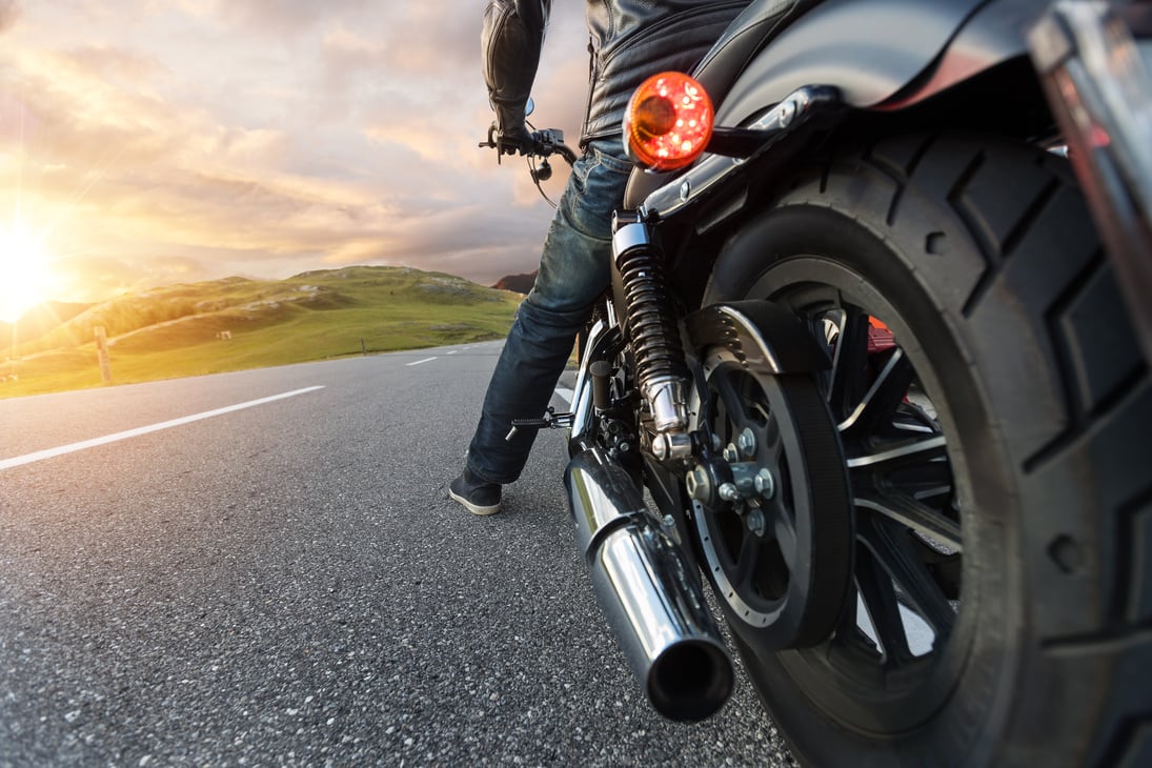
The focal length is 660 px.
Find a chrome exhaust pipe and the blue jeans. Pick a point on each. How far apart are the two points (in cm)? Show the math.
Chrome exhaust pipe: pixel (647, 591), depth ≈ 63.4 cm
Blue jeans: pixel (550, 312), depth ≈ 113.8 cm
Offset in the image plane ≈ 34.2 cm
Depth offset = 113.8 - 63.4 = 50.4 cm
Distance = sqrt(offset in the image plane^2 + depth offset^2) = sqrt(34.2^2 + 50.4^2) = 60.9 cm
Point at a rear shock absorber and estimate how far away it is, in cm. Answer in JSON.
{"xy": [653, 334], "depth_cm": 79.6}
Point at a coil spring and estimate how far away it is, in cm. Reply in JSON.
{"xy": [650, 318], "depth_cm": 80.3}
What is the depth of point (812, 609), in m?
0.612
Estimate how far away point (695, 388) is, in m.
0.805
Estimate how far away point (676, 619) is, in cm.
60.1
